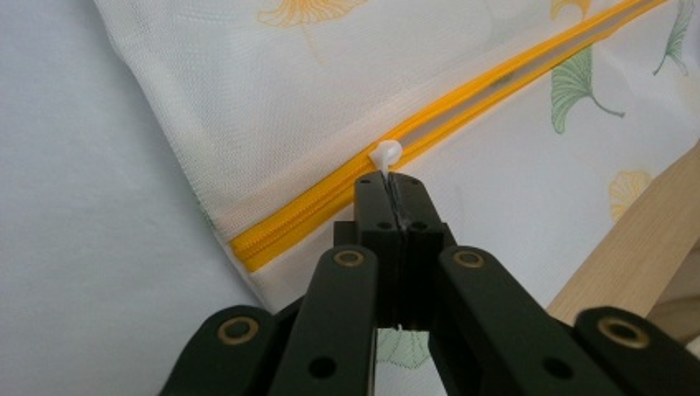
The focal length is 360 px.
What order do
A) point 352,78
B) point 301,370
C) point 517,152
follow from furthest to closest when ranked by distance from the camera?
point 517,152 → point 352,78 → point 301,370

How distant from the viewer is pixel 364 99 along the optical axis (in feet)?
0.489

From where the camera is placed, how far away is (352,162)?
0.136 meters

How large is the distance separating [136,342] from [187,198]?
47mm

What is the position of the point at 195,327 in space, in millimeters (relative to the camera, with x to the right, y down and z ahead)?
(-51, 43, 118)

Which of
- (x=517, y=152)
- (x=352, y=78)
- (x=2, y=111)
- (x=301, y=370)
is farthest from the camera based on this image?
(x=517, y=152)

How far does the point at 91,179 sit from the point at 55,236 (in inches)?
0.77

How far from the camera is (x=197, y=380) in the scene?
0.049 metres

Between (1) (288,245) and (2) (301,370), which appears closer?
(2) (301,370)

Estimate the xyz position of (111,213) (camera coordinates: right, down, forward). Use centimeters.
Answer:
(-7.5, 0.5, 11.1)

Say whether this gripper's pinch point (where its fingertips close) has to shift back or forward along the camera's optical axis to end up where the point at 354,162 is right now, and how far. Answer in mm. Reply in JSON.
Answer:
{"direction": "forward", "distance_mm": 25}

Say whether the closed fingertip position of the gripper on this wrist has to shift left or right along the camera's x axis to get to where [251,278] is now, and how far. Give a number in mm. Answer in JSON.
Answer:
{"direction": "left", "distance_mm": 40}

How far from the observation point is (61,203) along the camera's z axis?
10.7cm

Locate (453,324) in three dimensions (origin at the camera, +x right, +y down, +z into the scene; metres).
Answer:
(0.021, 0.025, 0.072)

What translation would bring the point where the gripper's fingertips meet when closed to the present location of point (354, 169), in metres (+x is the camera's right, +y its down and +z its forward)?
(-0.008, -0.013, 0.025)

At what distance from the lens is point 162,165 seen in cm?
11.8

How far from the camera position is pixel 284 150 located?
0.131 m

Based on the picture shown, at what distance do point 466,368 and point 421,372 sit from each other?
3.22 inches

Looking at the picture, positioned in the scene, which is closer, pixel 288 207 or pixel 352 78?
pixel 288 207

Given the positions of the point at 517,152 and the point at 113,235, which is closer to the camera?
the point at 113,235

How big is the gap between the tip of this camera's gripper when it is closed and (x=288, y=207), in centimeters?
3.1

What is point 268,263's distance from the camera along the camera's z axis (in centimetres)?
11.2

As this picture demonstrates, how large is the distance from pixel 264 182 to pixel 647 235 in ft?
0.828

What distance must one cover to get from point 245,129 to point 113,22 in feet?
0.168

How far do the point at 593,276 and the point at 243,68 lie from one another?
0.214m

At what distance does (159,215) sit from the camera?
116 mm

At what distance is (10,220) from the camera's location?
102 mm
